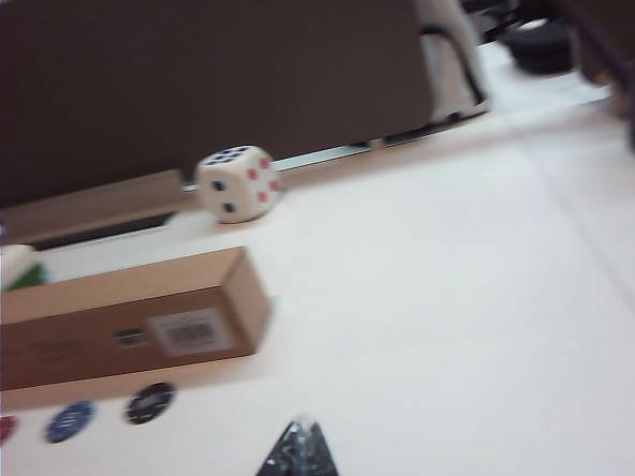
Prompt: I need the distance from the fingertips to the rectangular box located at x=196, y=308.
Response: About 30.2 cm

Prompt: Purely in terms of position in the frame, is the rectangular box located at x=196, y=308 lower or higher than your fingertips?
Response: Higher

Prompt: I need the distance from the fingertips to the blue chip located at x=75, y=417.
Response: About 36.7 cm

